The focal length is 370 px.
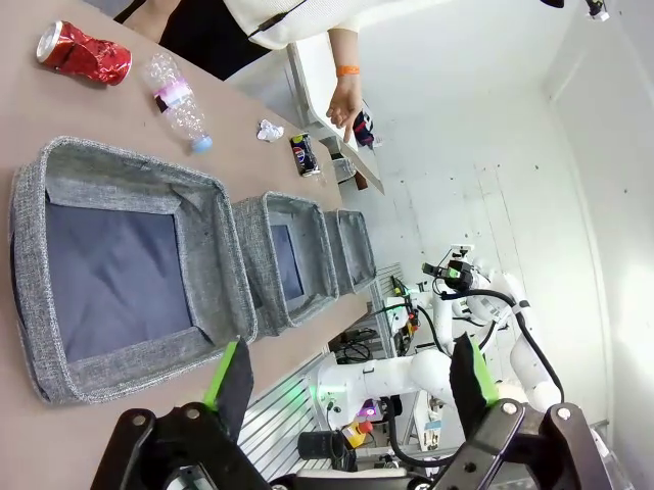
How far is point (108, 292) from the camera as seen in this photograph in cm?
34.7

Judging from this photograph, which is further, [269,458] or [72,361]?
[269,458]

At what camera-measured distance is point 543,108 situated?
3168 mm

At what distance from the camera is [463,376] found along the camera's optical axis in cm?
12.2

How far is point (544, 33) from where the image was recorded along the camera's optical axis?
2169 mm

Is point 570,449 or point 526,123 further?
point 526,123

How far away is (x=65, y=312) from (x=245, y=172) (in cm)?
47.7

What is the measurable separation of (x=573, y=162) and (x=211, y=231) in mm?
3726

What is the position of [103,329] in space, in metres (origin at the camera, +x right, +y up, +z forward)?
(-0.236, -0.082, 0.329)

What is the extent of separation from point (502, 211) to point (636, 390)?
227.8 centimetres

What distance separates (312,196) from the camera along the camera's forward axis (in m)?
1.012

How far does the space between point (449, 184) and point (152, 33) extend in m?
3.363

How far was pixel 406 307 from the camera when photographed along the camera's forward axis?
2.065m

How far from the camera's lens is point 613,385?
3.014 m

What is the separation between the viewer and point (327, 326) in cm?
89.9

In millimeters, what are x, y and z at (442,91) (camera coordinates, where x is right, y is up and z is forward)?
(1055, 1500, 3174)

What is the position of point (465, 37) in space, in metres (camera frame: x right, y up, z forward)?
(1.000, 1.588, 2.320)

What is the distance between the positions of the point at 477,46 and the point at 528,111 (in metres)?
1.187

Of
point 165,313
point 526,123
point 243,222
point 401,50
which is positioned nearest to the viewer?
point 165,313

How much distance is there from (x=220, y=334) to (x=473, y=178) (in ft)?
11.443

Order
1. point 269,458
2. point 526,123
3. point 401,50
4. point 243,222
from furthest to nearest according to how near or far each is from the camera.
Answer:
point 526,123
point 401,50
point 269,458
point 243,222

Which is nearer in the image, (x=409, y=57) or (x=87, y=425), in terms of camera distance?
(x=87, y=425)

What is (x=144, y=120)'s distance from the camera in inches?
18.05
